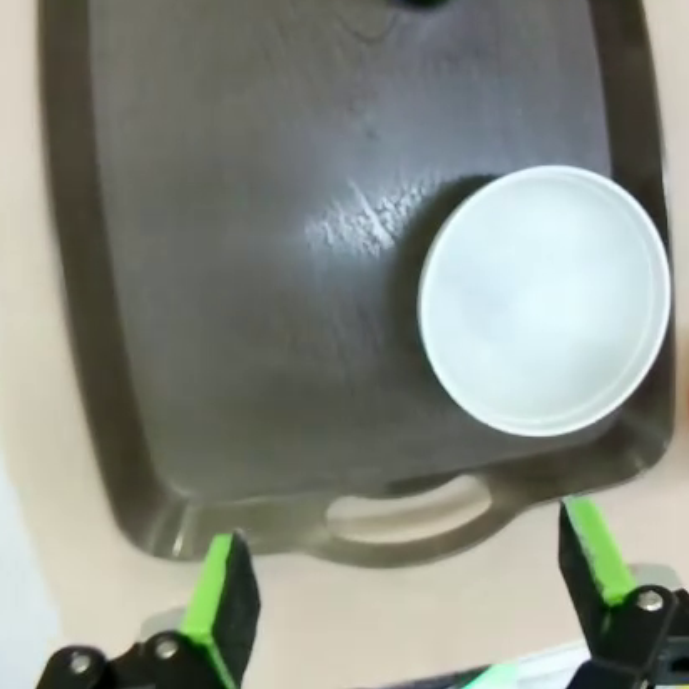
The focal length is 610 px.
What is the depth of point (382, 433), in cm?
28.9
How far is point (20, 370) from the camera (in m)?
0.26
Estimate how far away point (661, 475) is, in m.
0.32
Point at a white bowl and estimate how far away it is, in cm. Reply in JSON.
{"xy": [546, 276], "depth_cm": 27.2}
